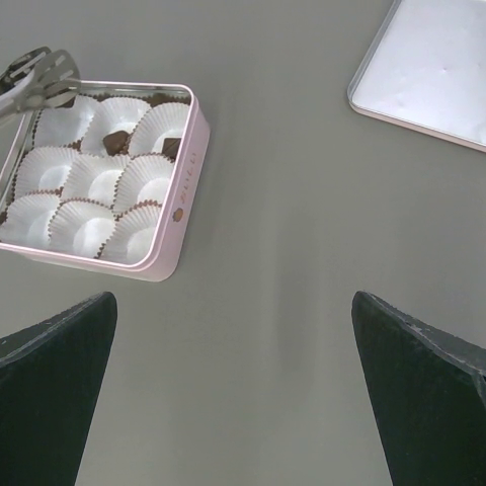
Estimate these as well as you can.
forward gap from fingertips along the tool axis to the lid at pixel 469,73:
28.7 cm.
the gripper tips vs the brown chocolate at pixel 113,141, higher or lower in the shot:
Lower.
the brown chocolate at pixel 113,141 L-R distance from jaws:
Left by 13.1 cm.
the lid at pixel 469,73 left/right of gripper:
Right.
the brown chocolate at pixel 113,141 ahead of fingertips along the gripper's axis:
27.1 cm.
